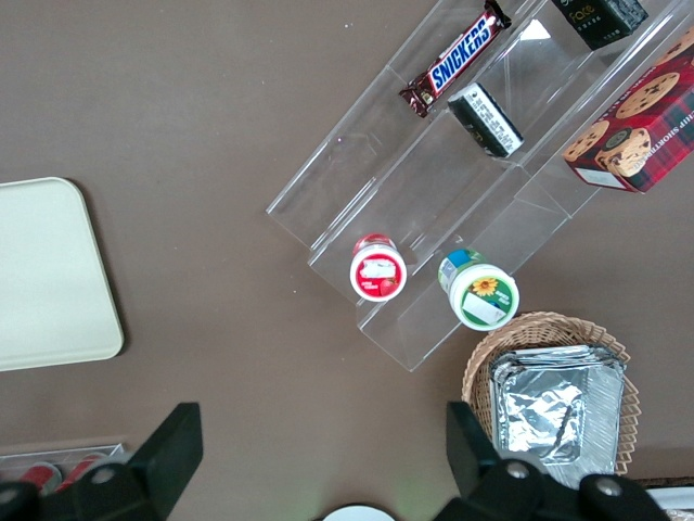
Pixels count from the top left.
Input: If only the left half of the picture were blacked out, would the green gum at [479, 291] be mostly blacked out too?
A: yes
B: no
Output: B
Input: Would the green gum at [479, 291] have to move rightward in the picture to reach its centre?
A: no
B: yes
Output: A
